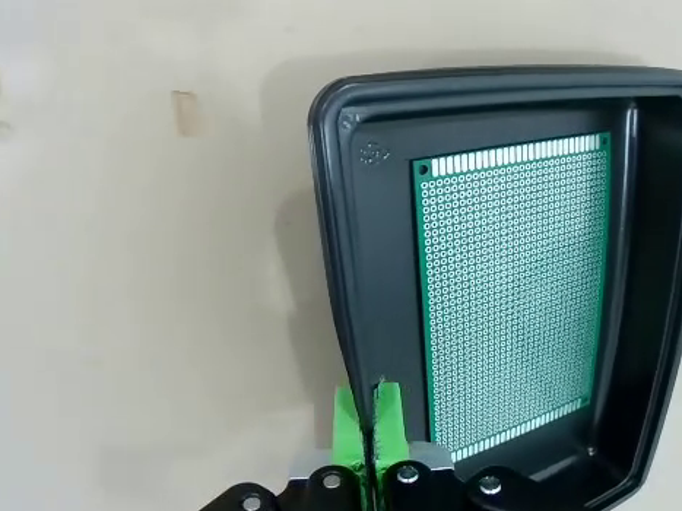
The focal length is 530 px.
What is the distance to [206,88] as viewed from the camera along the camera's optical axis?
133 mm

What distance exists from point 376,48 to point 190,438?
0.135m

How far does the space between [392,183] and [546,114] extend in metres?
0.052

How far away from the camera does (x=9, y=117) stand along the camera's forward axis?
4.77 inches

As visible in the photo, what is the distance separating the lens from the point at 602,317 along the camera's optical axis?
0.177m

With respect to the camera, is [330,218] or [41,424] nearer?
[330,218]

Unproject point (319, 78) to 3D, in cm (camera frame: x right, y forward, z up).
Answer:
(-0.6, 13.9, 4.8)

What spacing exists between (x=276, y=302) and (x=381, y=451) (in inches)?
2.36

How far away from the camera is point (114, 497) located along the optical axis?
6.53 inches

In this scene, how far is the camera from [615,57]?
0.157 m

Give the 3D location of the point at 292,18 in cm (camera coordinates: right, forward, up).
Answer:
(-1.4, 13.2, 6.3)

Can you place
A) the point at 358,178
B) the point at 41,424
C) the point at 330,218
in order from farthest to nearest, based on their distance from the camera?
1. the point at 41,424
2. the point at 358,178
3. the point at 330,218

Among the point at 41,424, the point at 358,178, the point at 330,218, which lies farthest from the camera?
the point at 41,424

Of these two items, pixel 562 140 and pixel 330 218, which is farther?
pixel 562 140

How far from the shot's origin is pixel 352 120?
0.107 m

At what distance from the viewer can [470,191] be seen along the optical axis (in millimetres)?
141

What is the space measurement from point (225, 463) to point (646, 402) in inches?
6.21

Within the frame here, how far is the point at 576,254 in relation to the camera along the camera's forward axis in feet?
0.529

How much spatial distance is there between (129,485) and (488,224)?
0.492ft

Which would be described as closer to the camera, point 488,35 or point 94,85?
point 94,85

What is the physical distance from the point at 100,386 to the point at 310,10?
127 mm

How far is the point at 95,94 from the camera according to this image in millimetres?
126

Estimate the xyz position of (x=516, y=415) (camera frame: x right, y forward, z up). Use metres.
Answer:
(0.063, 0.177, -0.058)
